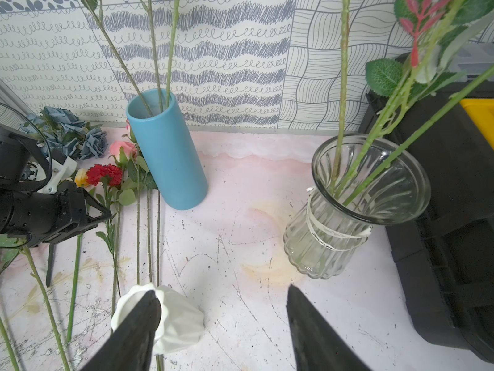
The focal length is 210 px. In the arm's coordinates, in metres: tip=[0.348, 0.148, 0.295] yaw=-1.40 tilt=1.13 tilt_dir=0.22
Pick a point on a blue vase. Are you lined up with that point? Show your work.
Blue vase: at (161, 133)
Going straight down, the gripper lands at: (239, 338)
Error right in the image ≈ -0.090 m
Error up in the image ≈ 0.206 m
Image right, in the arm's axes = (cos(yaw), sin(yaw)) = (cos(-1.40), sin(-1.40)) = (0.170, -0.985)
Image up, in the arm's axes = (-sin(yaw), cos(yaw)) = (0.985, 0.170)
Move = error right × image right + error up × image up = -0.090 × (0.170, -0.985) + 0.206 × (0.985, 0.170) = (0.188, 0.124) m
New position = tip + move = (0.348, 0.148) + (0.188, 0.124) = (0.536, 0.272) m
Distance to move = √(0.188² + 0.124²) = 0.225 m
Lined up (within 0.02 m)? 0.225 ≥ 0.02, so no
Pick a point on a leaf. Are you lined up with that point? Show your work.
Leaf: at (383, 70)
Going straight down, the gripper lands at: (239, 338)
Error right in the image ≈ 0.160 m
Error up in the image ≈ 0.187 m
Image right, in the arm's axes = (cos(yaw), sin(yaw)) = (cos(-1.40), sin(-1.40)) = (0.170, -0.985)
Image up, in the arm's axes = (-sin(yaw), cos(yaw)) = (0.985, 0.170)
Move = error right × image right + error up × image up = 0.160 × (0.170, -0.985) + 0.187 × (0.985, 0.170) = (0.211, -0.126) m
New position = tip + move = (0.348, 0.148) + (0.211, -0.126) = (0.559, 0.022) m
Distance to move = √(0.211² + (-0.126)²) = 0.246 m
Lined up (within 0.02 m)? 0.246 ≥ 0.02, so no
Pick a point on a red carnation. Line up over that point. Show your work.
Red carnation: at (110, 170)
Going straight down, the gripper lands at: (239, 338)
Error right in the image ≈ -0.261 m
Error up in the image ≈ 0.271 m
Image right, in the arm's axes = (cos(yaw), sin(yaw)) = (cos(-1.40), sin(-1.40)) = (0.170, -0.985)
Image up, in the arm's axes = (-sin(yaw), cos(yaw)) = (0.985, 0.170)
Move = error right × image right + error up × image up = -0.261 × (0.170, -0.985) + 0.271 × (0.985, 0.170) = (0.223, 0.303) m
New position = tip + move = (0.348, 0.148) + (0.223, 0.303) = (0.571, 0.451) m
Distance to move = √(0.223² + 0.303²) = 0.376 m
Lined up before moving (within 0.02 m)? 0.376 ≥ 0.02, so no
